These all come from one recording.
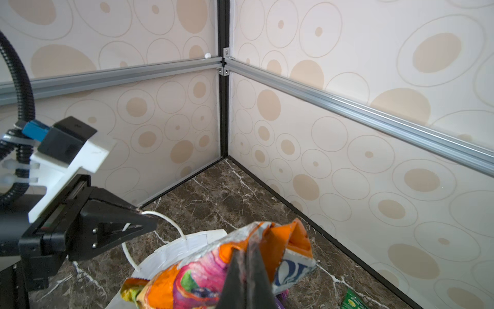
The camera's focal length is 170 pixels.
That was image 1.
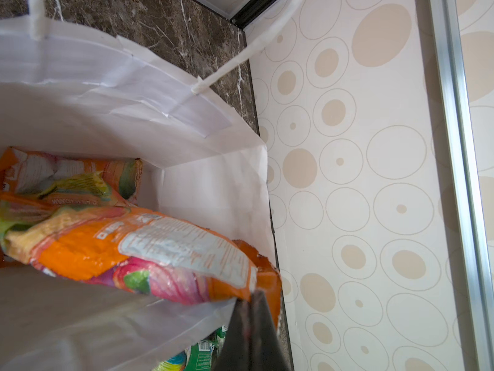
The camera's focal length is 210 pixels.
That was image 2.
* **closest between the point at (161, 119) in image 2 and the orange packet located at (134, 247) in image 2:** The orange packet located at (134, 247) in image 2.
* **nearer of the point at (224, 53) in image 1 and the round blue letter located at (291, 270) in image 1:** The round blue letter located at (291, 270) in image 1.
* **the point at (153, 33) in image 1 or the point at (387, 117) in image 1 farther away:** The point at (153, 33) in image 1.
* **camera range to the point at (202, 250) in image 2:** 0.103 m.
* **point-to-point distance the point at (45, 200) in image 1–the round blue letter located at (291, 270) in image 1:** 0.225 m.
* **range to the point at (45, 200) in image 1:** 0.163 m.
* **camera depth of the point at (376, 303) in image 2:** 0.488 m.
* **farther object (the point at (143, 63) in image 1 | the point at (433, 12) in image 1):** The point at (143, 63) in image 1.
